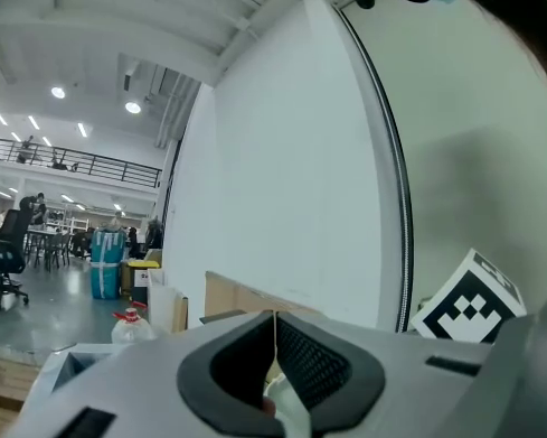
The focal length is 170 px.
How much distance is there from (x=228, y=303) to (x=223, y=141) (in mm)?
813

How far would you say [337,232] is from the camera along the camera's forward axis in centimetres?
28.6

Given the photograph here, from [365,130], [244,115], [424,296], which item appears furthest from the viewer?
[244,115]

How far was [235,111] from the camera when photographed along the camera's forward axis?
857mm

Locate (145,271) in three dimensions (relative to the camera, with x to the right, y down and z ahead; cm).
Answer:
(-157.0, 62.2, 172.8)

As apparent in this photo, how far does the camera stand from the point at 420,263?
0.342m

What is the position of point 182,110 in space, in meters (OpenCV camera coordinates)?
(-2.959, -3.608, 4.710)

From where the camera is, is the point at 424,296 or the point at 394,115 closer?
the point at 424,296

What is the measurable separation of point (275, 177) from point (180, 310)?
1054 millimetres

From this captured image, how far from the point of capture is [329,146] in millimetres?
332

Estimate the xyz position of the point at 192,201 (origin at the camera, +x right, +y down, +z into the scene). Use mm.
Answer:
(-585, -135, 1165)

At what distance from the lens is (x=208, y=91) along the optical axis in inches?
74.43

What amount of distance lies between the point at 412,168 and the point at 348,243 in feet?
1.152

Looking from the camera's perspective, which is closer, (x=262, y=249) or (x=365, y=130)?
(x=365, y=130)

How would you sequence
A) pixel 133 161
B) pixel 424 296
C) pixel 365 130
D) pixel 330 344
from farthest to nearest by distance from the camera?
pixel 133 161
pixel 424 296
pixel 365 130
pixel 330 344

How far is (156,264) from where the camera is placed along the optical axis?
188.4cm

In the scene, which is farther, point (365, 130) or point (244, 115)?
point (244, 115)

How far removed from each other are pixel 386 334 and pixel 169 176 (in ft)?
23.374

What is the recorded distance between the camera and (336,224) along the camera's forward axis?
0.956 ft

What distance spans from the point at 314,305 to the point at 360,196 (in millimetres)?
213

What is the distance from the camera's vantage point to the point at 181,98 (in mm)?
4316

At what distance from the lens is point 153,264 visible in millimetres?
1874

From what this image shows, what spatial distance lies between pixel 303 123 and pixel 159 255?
9.267 ft
